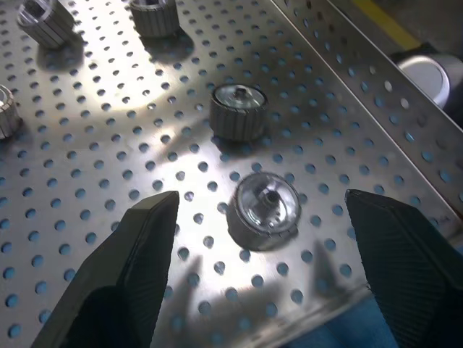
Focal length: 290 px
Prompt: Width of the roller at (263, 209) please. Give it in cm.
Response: About 3.6 cm.

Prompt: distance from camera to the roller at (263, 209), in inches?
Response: About 5.5 in.

